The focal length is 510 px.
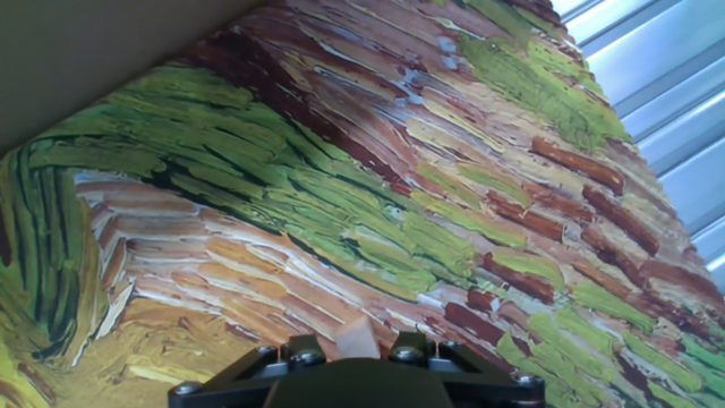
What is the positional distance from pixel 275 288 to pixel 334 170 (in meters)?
0.073

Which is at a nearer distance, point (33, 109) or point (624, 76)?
point (33, 109)

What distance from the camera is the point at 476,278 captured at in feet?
0.942

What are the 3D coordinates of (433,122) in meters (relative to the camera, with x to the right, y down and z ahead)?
(0.038, -0.043, 0.289)

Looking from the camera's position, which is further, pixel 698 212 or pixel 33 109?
pixel 698 212

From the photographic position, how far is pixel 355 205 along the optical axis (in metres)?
0.287

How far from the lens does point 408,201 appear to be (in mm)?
288

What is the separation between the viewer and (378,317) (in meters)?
0.286

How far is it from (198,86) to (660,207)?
0.268m

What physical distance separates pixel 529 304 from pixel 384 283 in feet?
0.269

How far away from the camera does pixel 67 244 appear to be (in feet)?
0.922

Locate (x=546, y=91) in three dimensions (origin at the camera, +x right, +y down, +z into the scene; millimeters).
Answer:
(102, -61, 291)

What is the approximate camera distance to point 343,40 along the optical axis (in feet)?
0.940

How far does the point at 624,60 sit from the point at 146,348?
31.2cm

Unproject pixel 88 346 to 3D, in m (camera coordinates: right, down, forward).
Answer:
(-0.151, 0.081, 0.281)

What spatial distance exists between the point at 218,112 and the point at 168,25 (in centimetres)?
5.1

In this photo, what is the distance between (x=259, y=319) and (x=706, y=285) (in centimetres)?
25.2

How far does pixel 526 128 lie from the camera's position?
0.290 meters

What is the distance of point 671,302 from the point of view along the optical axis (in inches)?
11.43

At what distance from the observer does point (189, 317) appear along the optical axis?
28.3cm
